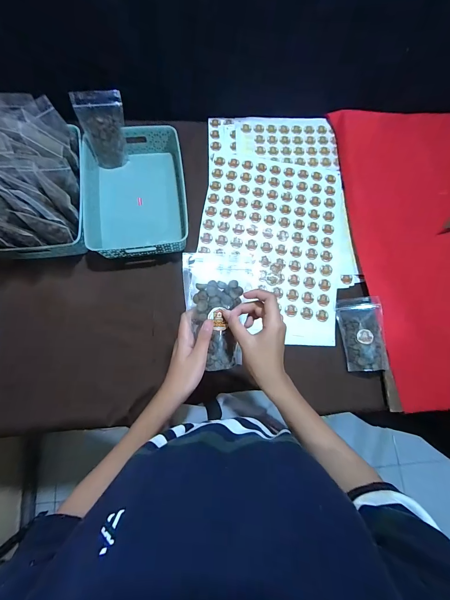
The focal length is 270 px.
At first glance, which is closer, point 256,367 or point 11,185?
point 256,367

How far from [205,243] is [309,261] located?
0.880ft

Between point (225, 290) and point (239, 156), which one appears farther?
point (239, 156)

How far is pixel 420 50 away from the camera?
0.604m

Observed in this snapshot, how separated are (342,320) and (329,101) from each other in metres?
0.601

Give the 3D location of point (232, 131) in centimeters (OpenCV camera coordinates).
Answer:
(2.2, -47.6, 76.7)

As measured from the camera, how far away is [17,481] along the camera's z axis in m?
1.051

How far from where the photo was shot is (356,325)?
0.625 meters

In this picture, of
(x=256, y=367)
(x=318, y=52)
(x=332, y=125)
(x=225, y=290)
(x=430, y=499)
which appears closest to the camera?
(x=256, y=367)

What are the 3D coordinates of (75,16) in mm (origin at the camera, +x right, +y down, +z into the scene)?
(-326, -620, 592)

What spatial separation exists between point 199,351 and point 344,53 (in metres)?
0.803

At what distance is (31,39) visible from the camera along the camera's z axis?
0.573 metres

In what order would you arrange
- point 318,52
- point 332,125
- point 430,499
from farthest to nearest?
point 430,499 → point 332,125 → point 318,52

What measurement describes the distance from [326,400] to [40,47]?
1068 millimetres

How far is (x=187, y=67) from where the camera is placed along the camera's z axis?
2.427 ft

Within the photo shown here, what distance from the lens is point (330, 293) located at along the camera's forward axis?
26.32 inches

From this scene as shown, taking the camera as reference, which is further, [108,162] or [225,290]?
[108,162]

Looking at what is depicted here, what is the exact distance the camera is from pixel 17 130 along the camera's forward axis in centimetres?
55.4

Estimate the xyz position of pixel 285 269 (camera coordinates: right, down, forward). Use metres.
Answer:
(0.153, -0.076, 0.679)

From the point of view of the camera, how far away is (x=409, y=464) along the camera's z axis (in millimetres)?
1262

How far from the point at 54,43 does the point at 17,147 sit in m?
0.261

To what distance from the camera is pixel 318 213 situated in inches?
28.37

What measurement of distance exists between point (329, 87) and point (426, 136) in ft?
0.917
